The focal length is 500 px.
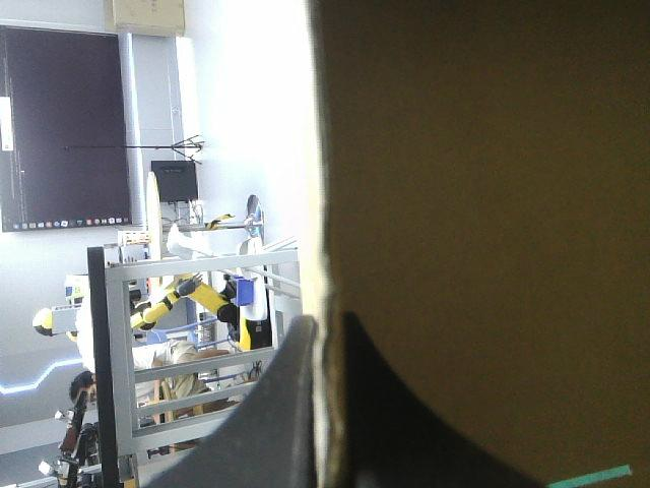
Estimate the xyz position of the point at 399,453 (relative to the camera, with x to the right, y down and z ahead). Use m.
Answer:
(0.010, 0.030, 0.064)

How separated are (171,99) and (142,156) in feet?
1.548

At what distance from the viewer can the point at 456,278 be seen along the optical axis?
158 millimetres

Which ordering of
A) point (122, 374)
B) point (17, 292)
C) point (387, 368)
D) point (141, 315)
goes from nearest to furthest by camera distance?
point (387, 368) → point (122, 374) → point (141, 315) → point (17, 292)

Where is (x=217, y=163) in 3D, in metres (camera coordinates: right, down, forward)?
(-0.662, -0.357, 3.224)

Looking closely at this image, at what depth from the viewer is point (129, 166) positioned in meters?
3.420

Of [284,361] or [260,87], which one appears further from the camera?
[260,87]

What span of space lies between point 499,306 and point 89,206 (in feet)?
11.456

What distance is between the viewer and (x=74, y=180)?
10.735ft

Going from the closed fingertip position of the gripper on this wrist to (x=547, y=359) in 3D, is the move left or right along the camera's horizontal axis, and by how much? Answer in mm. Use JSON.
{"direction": "right", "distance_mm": 71}

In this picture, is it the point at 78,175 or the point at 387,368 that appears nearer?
the point at 387,368

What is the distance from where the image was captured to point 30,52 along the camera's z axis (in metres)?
3.284

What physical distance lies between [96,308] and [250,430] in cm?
121.0

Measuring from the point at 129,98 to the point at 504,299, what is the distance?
3708mm

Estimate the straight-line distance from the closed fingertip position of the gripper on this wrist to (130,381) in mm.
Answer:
1260

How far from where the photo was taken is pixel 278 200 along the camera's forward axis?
2.375 meters

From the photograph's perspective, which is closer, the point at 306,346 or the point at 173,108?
the point at 306,346

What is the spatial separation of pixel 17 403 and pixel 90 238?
3.447 ft

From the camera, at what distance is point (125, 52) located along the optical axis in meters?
3.527

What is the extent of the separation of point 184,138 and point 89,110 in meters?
0.624

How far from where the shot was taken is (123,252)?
2.584 meters

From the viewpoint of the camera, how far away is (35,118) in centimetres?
323.6

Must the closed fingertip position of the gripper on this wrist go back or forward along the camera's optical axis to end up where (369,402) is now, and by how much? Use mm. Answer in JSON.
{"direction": "back", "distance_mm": 41}

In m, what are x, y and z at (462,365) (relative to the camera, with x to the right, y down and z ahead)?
(0.045, 0.046, 0.160)

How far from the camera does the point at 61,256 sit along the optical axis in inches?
126.01

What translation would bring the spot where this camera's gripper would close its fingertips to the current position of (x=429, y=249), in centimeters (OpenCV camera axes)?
(3.2, -2.2, 3.7)

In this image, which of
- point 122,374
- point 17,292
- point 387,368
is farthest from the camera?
point 17,292
